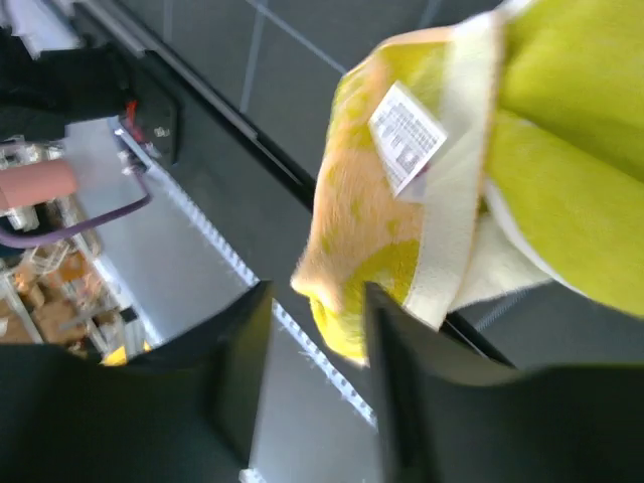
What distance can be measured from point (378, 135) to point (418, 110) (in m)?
0.018

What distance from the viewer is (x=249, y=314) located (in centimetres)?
10.3

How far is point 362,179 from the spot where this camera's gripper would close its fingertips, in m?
0.049

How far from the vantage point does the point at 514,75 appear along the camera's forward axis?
0.138 m

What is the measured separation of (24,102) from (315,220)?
27.6 cm

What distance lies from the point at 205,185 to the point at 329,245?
0.720ft

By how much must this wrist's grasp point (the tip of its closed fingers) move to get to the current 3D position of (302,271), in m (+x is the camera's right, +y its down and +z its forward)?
(-0.007, -0.004, 0.030)

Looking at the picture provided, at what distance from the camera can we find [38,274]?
9.554 feet

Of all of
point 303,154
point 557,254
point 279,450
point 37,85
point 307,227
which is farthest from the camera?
point 279,450

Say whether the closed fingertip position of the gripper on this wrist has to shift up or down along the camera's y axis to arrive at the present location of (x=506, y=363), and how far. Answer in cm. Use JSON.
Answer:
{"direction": "down", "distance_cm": 4.7}

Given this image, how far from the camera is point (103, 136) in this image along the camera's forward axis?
0.492 meters

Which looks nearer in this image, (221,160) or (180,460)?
(180,460)

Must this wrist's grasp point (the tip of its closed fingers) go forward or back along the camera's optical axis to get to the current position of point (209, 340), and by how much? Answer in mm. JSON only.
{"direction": "back", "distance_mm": 64}

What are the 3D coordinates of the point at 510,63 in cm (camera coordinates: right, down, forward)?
(6.6, -6.2, 13.7)

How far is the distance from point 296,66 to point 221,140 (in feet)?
0.342

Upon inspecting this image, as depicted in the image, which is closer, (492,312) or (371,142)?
(371,142)

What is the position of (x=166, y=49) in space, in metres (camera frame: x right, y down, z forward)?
(-0.128, -0.155, 0.317)

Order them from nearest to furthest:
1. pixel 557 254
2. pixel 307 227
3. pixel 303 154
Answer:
1. pixel 557 254
2. pixel 303 154
3. pixel 307 227

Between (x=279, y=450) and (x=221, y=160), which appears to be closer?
(x=221, y=160)

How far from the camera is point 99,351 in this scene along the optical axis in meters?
3.293

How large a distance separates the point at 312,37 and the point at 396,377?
194 mm

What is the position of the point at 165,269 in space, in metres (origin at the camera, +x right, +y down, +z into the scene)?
(-0.206, 0.037, 0.512)

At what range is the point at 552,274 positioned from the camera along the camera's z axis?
152 mm

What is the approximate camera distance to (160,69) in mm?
329

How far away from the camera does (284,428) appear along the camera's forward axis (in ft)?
1.441

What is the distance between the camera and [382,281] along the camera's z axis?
169 mm

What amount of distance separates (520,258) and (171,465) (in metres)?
0.154
